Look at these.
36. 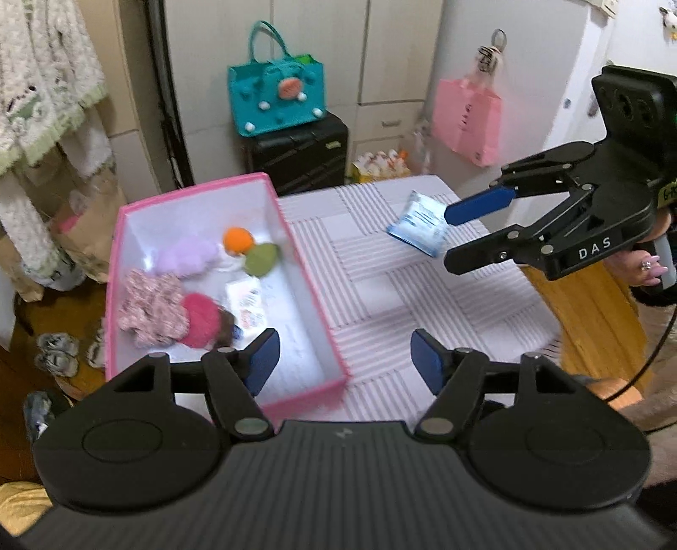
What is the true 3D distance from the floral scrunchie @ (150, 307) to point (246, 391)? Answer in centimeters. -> 26.0 centimeters.
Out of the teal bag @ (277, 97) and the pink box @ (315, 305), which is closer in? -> The pink box.
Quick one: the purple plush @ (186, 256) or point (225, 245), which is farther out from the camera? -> Point (225, 245).
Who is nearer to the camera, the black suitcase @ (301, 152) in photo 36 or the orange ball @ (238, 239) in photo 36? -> The orange ball.
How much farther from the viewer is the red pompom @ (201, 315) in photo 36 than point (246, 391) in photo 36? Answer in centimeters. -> 24.3 centimeters.
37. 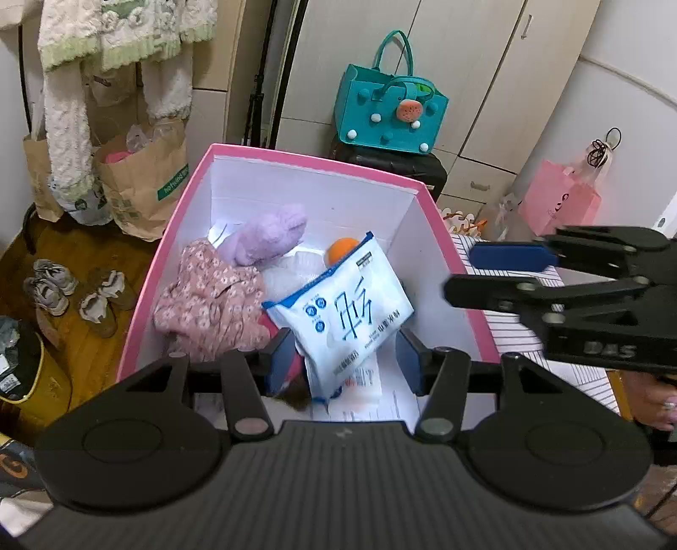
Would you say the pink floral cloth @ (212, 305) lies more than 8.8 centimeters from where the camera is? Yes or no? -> Yes.
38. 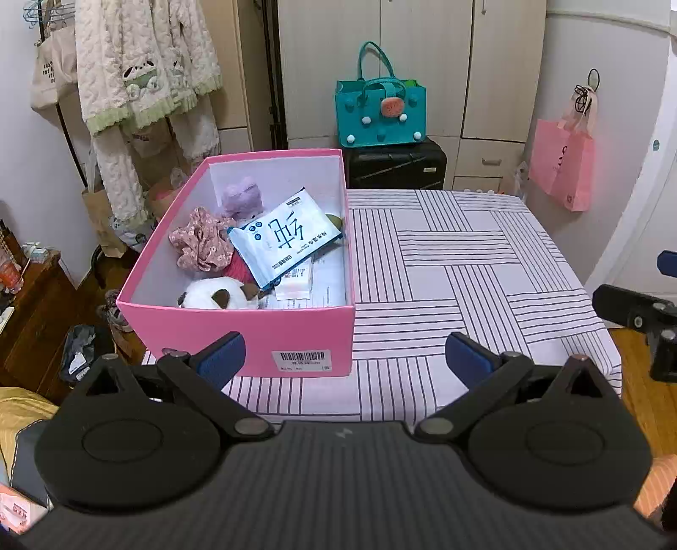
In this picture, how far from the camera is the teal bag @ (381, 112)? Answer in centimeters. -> 90.1 centimeters.
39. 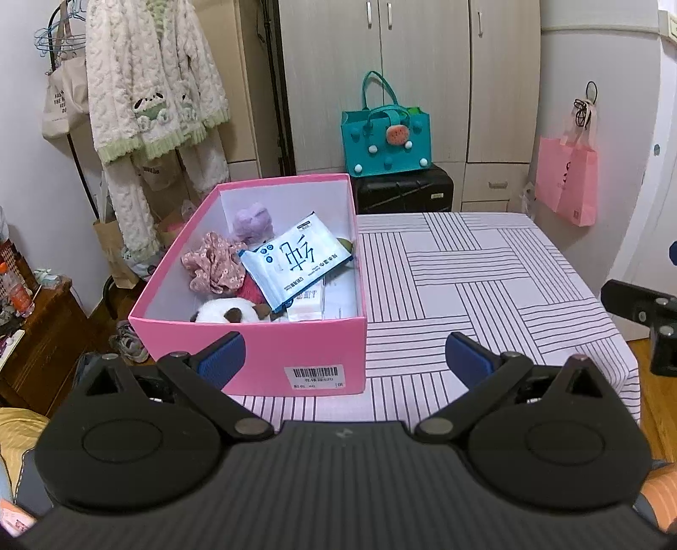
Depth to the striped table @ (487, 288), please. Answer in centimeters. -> 38.5 centimeters.
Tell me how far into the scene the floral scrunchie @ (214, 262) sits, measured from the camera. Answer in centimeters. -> 33.4 centimeters.
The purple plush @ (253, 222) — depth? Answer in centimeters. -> 38.4 centimeters.
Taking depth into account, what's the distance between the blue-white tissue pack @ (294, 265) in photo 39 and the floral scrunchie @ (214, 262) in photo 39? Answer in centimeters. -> 9.4 centimeters.
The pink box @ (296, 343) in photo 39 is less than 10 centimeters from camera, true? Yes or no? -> No.
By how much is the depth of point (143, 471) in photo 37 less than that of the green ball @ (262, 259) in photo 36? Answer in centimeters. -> 36.4 centimeters.
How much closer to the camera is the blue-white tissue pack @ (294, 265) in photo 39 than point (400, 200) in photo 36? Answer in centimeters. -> 17.3 centimeters.
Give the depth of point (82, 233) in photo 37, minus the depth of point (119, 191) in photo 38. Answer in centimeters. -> 24.2 centimeters.
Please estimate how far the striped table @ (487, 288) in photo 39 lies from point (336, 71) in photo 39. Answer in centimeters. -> 91.2 centimeters.
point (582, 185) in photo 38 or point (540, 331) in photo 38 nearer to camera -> Point (540, 331) in photo 38.
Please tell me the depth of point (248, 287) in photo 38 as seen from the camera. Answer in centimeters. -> 29.7 centimeters.
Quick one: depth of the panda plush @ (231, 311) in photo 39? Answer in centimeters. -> 27.2 centimeters.
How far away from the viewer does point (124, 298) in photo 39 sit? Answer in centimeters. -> 134.2 centimeters.
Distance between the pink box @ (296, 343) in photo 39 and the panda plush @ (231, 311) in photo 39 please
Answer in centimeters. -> 8.3 centimeters.
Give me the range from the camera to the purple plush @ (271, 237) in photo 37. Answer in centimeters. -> 21.0 centimeters.
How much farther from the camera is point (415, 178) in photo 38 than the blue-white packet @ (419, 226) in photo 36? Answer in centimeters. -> 53.9 centimeters.
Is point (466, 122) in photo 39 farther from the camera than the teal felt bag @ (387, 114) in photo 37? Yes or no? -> Yes.
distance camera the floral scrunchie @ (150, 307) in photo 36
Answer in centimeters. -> 27.3 centimeters.
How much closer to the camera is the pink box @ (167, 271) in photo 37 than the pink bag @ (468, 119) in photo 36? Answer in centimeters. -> 80.7 centimeters.
